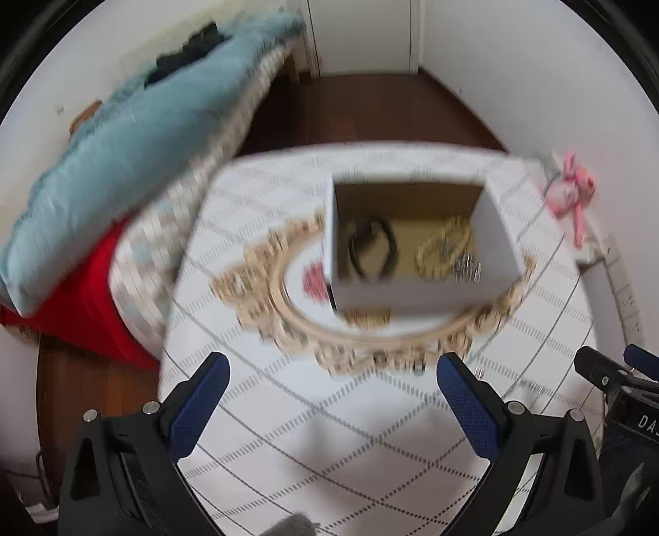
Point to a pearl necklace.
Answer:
(445, 247)

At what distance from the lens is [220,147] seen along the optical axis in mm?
445

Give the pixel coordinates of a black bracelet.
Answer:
(373, 252)

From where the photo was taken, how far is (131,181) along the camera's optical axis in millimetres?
274

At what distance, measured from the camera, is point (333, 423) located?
0.671ft

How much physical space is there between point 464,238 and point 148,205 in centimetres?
46.7

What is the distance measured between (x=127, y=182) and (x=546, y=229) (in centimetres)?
63.2

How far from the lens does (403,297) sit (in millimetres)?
214

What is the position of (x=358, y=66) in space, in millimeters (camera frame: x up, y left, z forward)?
(1763, -224, 1522)

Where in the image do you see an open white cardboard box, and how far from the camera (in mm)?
(416, 288), 199 mm

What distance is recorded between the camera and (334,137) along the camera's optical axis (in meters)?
1.106

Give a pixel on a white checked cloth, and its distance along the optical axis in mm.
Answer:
(337, 420), 205 mm

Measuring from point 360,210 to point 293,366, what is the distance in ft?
0.597

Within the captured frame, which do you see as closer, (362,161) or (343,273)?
(343,273)

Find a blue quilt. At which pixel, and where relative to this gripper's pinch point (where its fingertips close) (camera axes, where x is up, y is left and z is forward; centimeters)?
(135, 136), offset (27.0, 31.9, 13.9)

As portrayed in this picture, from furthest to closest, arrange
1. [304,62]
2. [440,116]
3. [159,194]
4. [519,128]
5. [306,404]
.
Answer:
[304,62], [440,116], [519,128], [159,194], [306,404]

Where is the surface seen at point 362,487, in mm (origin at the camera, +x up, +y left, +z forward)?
(-188, -29, 172)

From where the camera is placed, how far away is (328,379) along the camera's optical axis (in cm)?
22.3

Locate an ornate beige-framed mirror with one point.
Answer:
(284, 296)

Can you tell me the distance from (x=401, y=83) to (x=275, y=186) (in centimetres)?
185.9

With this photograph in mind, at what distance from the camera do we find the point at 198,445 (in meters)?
0.198

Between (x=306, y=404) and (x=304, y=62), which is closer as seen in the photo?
(x=306, y=404)

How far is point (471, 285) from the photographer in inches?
7.46
